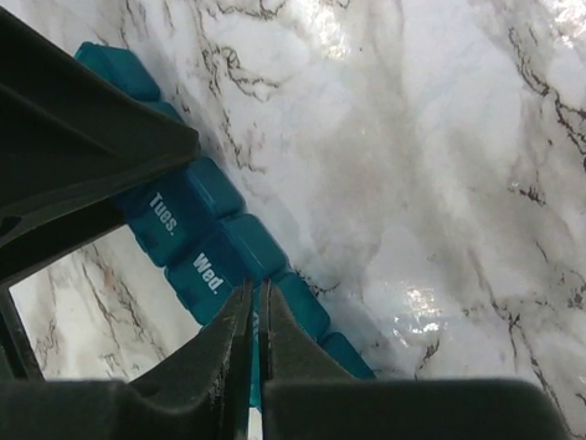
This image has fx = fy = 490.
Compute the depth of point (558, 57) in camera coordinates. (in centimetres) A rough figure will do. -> Roughly 14 centimetres.
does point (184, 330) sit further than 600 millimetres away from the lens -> No.
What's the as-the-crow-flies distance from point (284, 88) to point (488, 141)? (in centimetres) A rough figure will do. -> Roughly 7 centimetres.
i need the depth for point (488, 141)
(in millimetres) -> Roughly 150 millimetres.
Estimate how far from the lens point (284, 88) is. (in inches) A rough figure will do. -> Roughly 7 inches.
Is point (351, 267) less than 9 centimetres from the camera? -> No.
